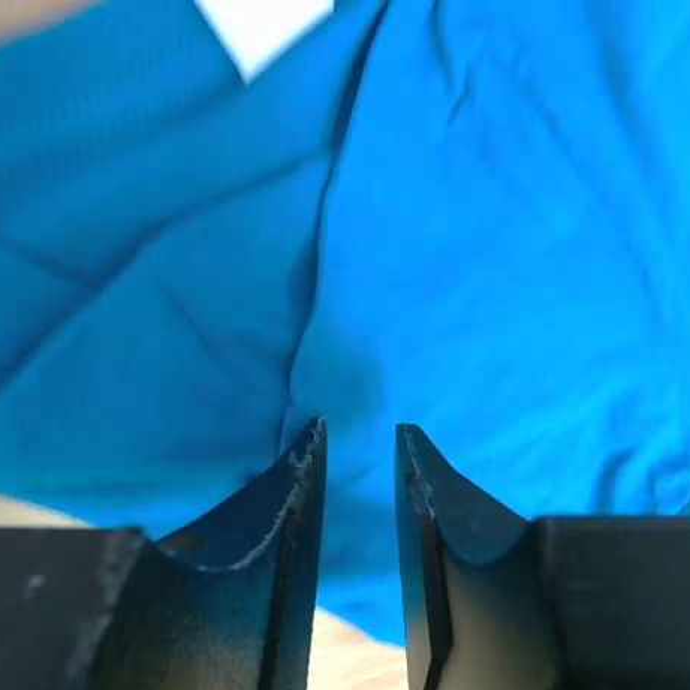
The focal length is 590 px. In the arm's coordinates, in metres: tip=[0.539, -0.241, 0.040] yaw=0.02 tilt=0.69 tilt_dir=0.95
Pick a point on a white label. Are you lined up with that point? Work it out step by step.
White label: pixel (258, 30)
Where the gripper would land, going straight down: (339, 412)
Gap right in the picture ≈ -0.017 m
Gap up in the picture ≈ 0.092 m
Picture right, in the arm's axes = (cos(yaw), sin(yaw)) = (cos(0.02), sin(0.02)) = (1.000, 0.020)
Picture up, in the arm's axes = (-sin(yaw), cos(yaw)) = (-0.020, 1.000)
Move = gap right * picture right + gap up * picture up = -0.017 * (1.000, 0.020) + 0.092 * (-0.020, 1.000) = (-0.019, 0.092) m
Goal = tip + move = (0.539, -0.241) + (-0.019, 0.092) = (0.520, -0.149) m
Distance to move = sqrt((-0.019)^2 + 0.092^2) = 0.094 m
Lined up (within 0.02 m)? 0.094 >= 0.02, so no
